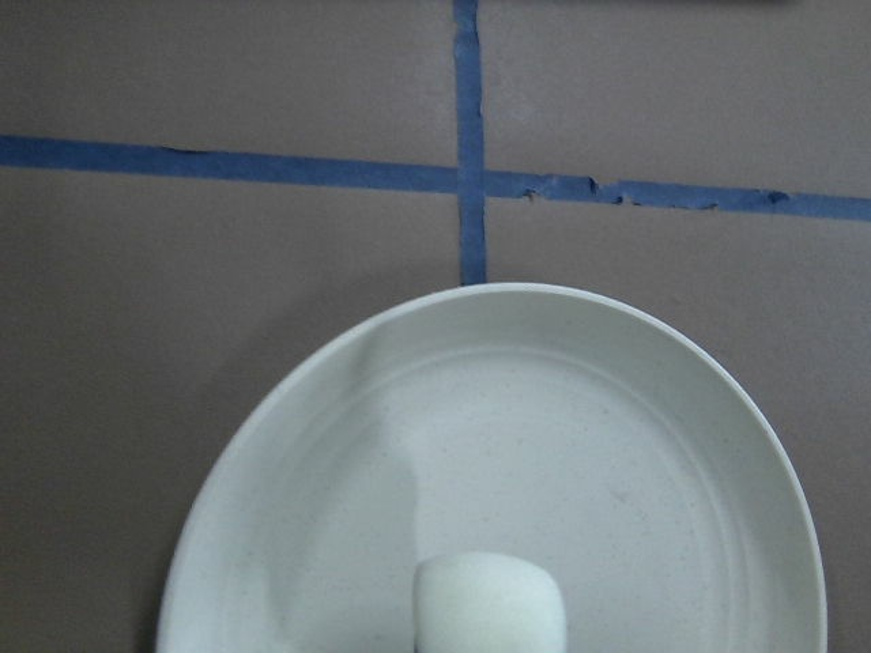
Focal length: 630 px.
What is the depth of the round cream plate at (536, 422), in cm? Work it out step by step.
Real size ≈ 18.6 cm
Opposite edges: (214, 468), (791, 468)
Apparent size = 791 − 214 = 577 px
Depth = focal length × real size ÷ apparent size = 630 × 18.6 ÷ 577 = 20.3 cm
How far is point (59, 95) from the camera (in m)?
0.201
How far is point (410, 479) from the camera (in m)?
0.205
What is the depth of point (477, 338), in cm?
20.7
